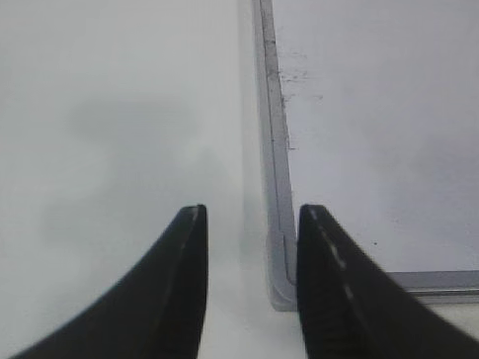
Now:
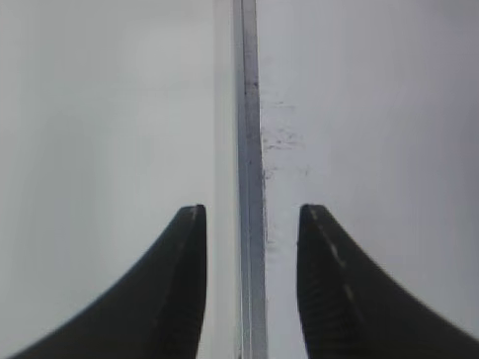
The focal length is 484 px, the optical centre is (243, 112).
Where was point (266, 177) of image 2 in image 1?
[285, 100]
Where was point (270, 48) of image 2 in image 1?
[283, 20]
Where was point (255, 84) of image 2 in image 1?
[273, 42]
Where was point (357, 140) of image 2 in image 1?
[361, 75]
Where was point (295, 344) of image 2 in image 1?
hidden
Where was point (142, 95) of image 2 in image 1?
[181, 51]
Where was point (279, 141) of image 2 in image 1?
[295, 77]
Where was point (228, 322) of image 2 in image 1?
[256, 207]
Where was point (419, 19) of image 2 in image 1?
[402, 1]
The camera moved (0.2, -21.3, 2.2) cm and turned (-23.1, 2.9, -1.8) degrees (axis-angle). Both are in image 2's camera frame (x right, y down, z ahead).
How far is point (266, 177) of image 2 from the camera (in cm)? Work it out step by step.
In image 1: (285, 100)
Lens distortion: small
Corrected for the turn = (285, 100) rotated by (23.1, -2.9, 1.8) degrees = (267, -107)
Parallax in y = -107 - 177 = -284 px
Pixels from centre = -107 - 112 = -219 px
Depth = (focal length * move down - pixels from centre * move ahead) / parallax = (484 * (-21.3) - (-219) * 2.2) / (-284) = (-10309.2 - (-481.8)) / (-284) = -9827.4 / (-284) = 34.6 cm
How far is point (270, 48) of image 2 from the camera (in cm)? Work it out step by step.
In image 1: (283, 20)
Lens distortion: small
Corrected for the turn = (283, 20) rotated by (23.1, -2.9, 1.8) degrees = (270, -211)
Parallax in y = -211 - 48 = -259 px
Pixels from centre = -211 - 112 = -323 px
Depth = (focal length * move down - pixels from centre * move ahead) / parallax = (484 * (-21.3) - (-323) * 2.2) / (-259) = (-10309.2 - (-710.6)) / (-259) = -9598.6 / (-259) = 37.1 cm
